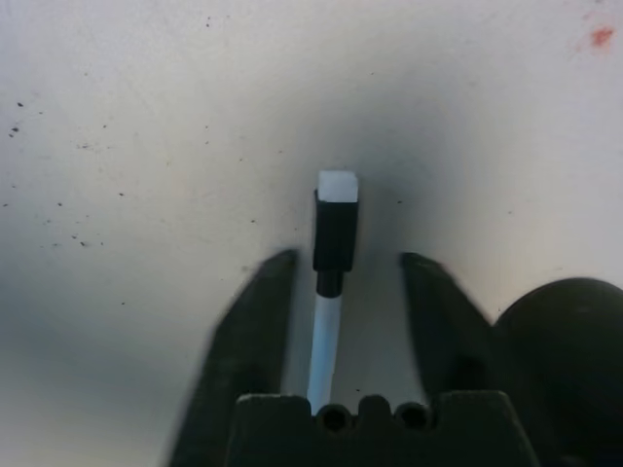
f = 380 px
Need to know the nearer one: the marker near 331,293 or the surface at 450,381. Return JSON.
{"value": "surface at 450,381"}
Need to know the nearer one: the surface at 539,220 or the surface at 599,48. Return JSON.
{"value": "surface at 599,48"}
Need to know the nearer one: the surface at 233,269 or the surface at 82,148. Return JSON.
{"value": "surface at 82,148"}
Need to know the nearer one: the surface at 109,361 or the surface at 594,138. Return JSON.
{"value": "surface at 594,138"}
how far between the surface at 599,48 and the marker near 331,293
Answer in millimeters. Return JSON.
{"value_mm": 105}
How far off is the surface at 82,148 from the surface at 450,381 (millimeters)? Return JSON.
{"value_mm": 113}
